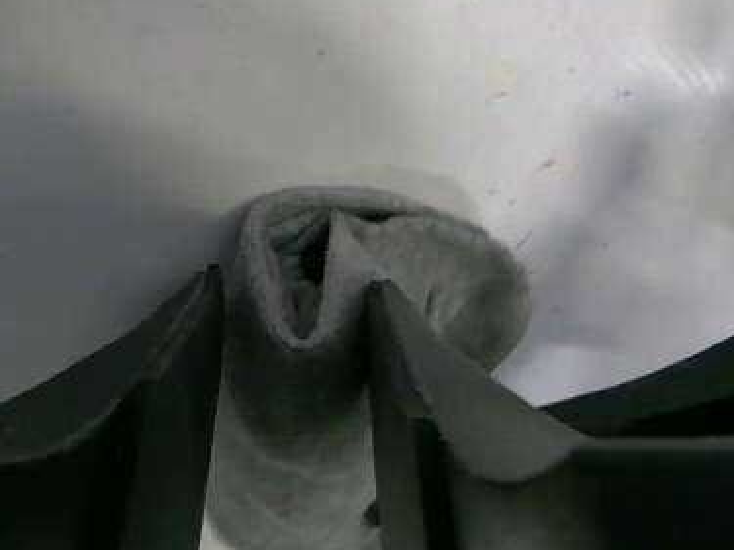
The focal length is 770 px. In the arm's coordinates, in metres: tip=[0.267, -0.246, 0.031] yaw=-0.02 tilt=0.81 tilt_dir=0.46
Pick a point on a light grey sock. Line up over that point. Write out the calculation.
Light grey sock: pixel (292, 494)
Spot straight below the gripper: (270, 274)
Gap right in the picture ≈ -0.009 m, after correcting for the viewing angle (in raw pixels, the point is right of the landing spot)
Gap up in the picture ≈ -0.043 m
Picture right, in the arm's axes = (cos(yaw), sin(yaw)) = (cos(-0.02), sin(-0.02)) = (1.000, -0.020)
Picture up, in the arm's axes = (-sin(yaw), cos(yaw)) = (0.020, 1.000)
Move = gap right · picture right + gap up · picture up = -0.009 · (1.000, -0.020) + (-0.043) · (0.020, 1.000) = (-0.010, -0.043) m
Goal = tip + move = (0.267, -0.246) + (-0.010, -0.043) = (0.257, -0.289) m
Length of the move = √((-0.010)² + (-0.043)²) = 0.044 m
Already lined up (within 0.02 m)? 0.044 ≥ 0.02, so no
